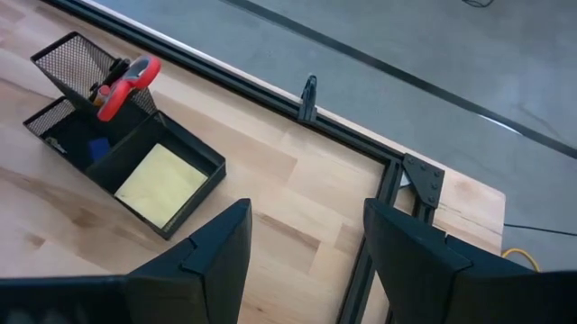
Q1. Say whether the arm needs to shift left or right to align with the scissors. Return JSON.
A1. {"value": "left"}

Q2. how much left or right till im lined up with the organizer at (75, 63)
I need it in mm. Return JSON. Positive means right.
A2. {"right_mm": -260}

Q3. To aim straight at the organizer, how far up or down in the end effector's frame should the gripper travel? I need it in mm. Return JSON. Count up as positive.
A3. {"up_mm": 43}

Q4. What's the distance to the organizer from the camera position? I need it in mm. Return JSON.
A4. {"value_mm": 340}

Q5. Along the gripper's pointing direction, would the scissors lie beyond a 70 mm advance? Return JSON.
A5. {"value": true}

